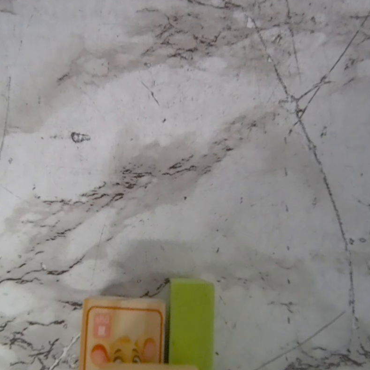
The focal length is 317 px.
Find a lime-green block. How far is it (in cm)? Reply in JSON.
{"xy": [192, 325], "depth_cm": 10.7}
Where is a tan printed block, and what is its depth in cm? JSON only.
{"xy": [121, 337], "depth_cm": 10.8}
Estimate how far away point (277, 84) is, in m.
0.14
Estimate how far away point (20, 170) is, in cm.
14.6
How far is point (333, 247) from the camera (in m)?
0.14
